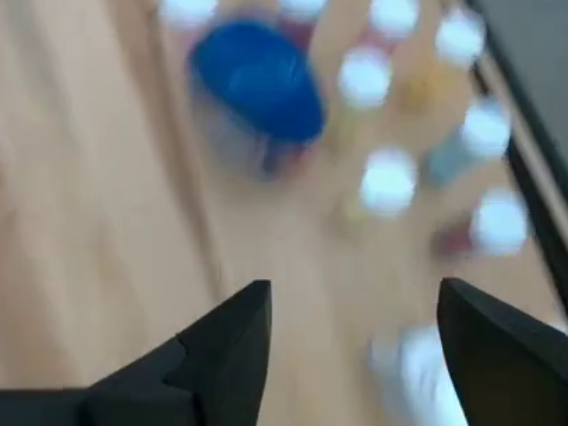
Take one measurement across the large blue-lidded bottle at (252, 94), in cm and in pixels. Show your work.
Actual size: about 6.4 cm
Edge pixels: (199, 41), (308, 150)
Size in the image = sqrt((308 - 199)^2 + (150 - 41)^2) = 154 px
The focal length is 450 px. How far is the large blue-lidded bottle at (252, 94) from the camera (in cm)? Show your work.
Distance = focal length * actual size / size in the image = 450 * 6.4 / 154 = 18.7 cm
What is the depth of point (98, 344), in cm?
27.4
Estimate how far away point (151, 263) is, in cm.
29.1
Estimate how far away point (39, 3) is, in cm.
31.9
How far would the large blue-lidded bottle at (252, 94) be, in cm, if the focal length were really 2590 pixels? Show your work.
Distance = focal length * actual size / size in the image = 2590 * 6.4 / 154 = 107.6 cm
